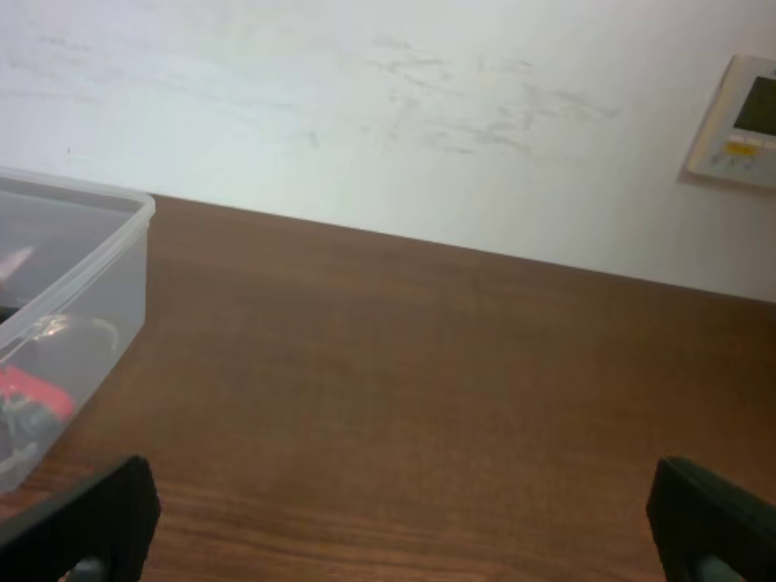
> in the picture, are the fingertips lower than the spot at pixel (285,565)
no
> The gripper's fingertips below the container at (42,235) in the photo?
yes
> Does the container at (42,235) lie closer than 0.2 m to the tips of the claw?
no
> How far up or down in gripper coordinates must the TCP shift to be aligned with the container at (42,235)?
0.045 m down
